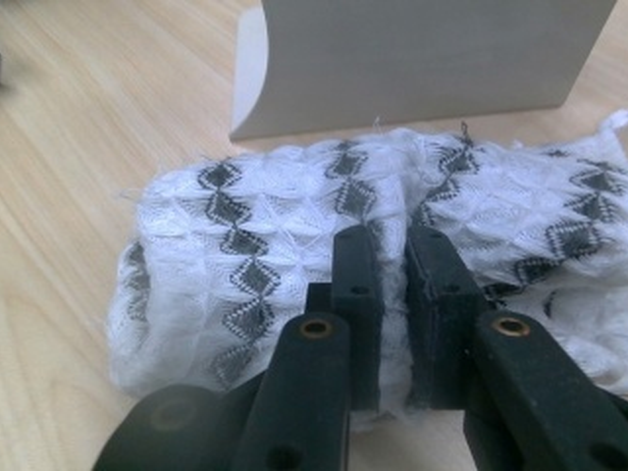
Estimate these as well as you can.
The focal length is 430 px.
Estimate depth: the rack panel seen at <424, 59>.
146 mm
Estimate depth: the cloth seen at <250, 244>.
103 mm
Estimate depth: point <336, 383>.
58 mm
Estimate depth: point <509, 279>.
99 mm
